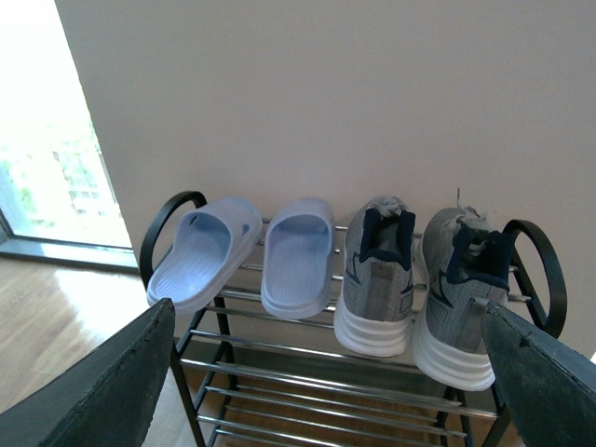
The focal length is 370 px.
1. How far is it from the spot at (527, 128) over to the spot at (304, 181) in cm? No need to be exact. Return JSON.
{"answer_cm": 33}
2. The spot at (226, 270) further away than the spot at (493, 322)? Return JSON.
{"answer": true}
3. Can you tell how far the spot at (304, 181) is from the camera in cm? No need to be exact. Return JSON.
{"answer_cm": 60}
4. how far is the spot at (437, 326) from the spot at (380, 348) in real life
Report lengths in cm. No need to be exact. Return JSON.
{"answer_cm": 6}
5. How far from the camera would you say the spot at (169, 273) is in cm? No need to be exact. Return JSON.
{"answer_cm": 44}
